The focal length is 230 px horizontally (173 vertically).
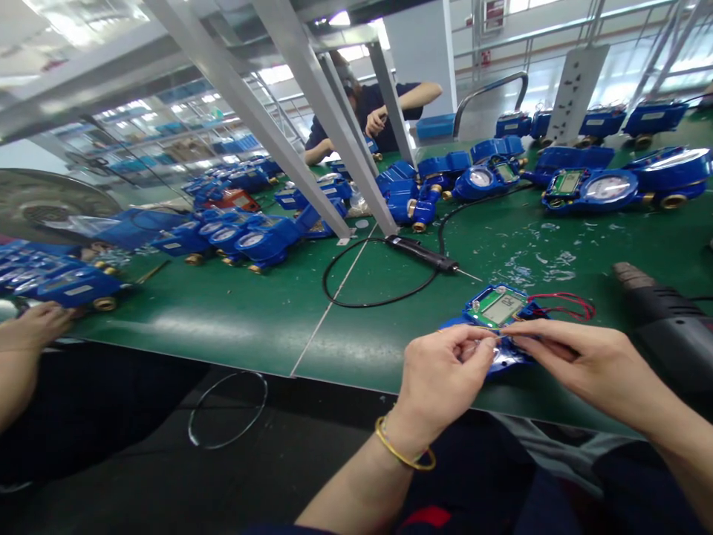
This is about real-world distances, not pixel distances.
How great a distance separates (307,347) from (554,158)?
74.5 centimetres

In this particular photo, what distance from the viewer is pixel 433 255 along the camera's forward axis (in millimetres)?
436

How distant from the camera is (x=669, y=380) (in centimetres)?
18.3

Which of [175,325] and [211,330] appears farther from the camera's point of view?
[175,325]

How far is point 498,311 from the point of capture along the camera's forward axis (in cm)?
23.3

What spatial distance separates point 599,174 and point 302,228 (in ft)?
2.22

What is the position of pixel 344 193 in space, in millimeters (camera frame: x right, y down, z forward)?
(-27, -290, 721)

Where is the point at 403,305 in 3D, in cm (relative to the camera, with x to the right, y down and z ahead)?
(8.8, 9.2, 42.0)

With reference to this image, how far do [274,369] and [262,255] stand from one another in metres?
0.34

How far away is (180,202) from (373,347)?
119.3 cm

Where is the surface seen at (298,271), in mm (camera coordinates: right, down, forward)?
(-132, 13, 618)

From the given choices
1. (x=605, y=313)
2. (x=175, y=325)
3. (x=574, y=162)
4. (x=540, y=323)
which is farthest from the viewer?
(x=175, y=325)

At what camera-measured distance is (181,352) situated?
54.7 centimetres

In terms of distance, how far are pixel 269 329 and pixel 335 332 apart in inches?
5.54

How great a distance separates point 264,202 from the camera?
99.7cm

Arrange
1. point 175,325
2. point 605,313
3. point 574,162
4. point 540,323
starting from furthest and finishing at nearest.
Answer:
point 175,325 → point 574,162 → point 605,313 → point 540,323

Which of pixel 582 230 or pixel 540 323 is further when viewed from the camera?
pixel 582 230

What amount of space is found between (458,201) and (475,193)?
5.5cm

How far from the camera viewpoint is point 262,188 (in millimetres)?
1134

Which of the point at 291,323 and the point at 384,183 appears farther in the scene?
the point at 384,183

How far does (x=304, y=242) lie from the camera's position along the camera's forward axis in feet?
2.34

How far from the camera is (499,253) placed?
41.6cm

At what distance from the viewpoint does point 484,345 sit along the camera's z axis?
193mm
